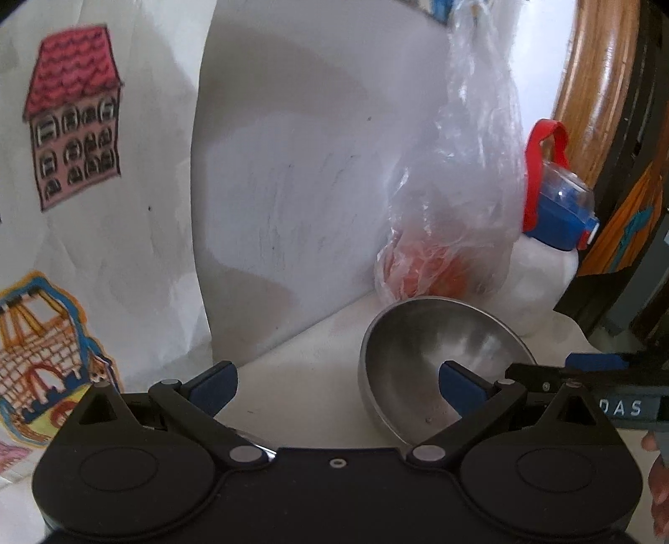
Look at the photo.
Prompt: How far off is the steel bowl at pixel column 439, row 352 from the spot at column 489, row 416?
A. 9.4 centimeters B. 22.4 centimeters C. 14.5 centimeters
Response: C.

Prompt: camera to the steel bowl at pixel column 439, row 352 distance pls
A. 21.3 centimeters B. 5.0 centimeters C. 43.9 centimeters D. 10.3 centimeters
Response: A.

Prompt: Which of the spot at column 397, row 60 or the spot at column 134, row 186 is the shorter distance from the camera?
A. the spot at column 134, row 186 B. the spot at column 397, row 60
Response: A.

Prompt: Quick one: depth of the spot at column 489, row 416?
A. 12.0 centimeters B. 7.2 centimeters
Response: B.

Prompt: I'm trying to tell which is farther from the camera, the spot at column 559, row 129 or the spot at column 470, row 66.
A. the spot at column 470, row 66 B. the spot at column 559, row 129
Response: B.

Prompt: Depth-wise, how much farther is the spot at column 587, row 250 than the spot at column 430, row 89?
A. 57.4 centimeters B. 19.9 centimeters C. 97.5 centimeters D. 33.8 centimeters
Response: D.

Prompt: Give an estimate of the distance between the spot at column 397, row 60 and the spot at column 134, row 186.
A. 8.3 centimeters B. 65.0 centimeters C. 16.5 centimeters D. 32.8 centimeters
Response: C.

